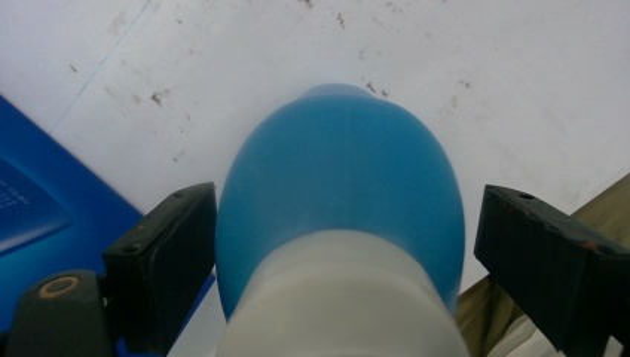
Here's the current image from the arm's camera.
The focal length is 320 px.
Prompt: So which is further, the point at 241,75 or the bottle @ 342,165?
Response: The point at 241,75.

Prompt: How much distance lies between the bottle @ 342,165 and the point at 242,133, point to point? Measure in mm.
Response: 173 mm.

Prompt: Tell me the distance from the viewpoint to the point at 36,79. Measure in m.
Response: 0.212 m.

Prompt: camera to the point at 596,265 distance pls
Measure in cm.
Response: 6.1 cm.

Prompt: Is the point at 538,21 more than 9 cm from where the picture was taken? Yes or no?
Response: Yes.

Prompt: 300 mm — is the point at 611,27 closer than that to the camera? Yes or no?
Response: Yes.

